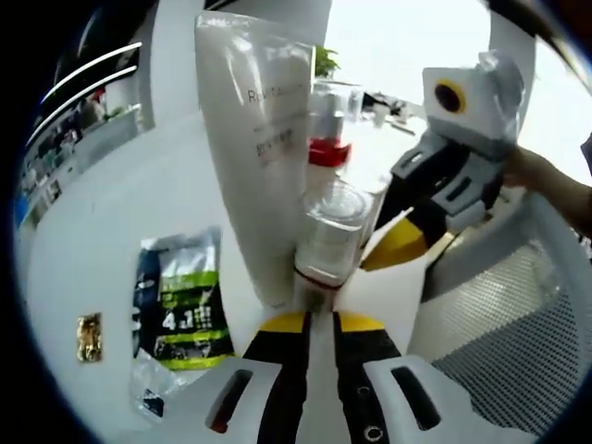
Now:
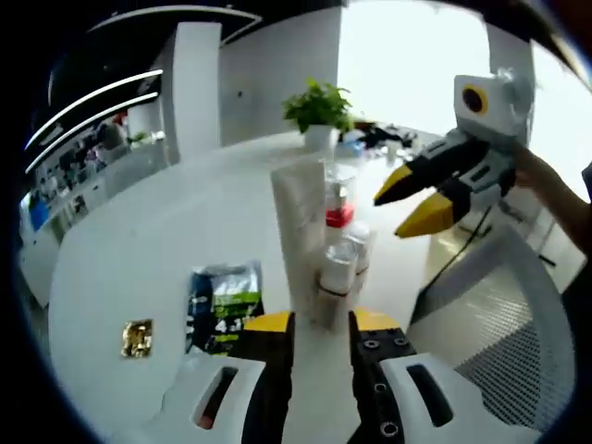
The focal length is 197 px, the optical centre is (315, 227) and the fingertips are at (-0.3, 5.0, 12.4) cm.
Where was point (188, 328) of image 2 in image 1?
[135, 324]
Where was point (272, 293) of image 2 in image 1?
[233, 272]
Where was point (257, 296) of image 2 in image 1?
[214, 277]
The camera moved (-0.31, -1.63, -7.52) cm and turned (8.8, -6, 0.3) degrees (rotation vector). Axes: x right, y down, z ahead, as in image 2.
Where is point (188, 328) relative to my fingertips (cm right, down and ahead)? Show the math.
In image 1: (135, 324)
Lens distortion: too large to triangulate
Depth ≈ 19.2 cm
Right of the camera ≈ -16.4 cm
Down from the camera ≈ 13.1 cm
Offset = (right, down, depth) - fingertips = (-16.4, 13.1, 19.2) - (-0.3, 5.0, 12.4) = (-16.1, 8.1, 6.8) cm
Is that point where the fingertips would close? no
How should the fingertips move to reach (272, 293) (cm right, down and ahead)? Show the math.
In image 1: (233, 272)
Lens distortion: too large to triangulate
Depth ≈ 25.4 cm
Right of the camera ≈ -5.8 cm
Down from the camera ≈ 9.0 cm
Offset = (right, down, depth) - fingertips = (-5.8, 9.0, 25.4) - (-0.3, 5.0, 12.4) = (-5.5, 4.0, 13.0) cm
Is that point where the fingertips would close? no
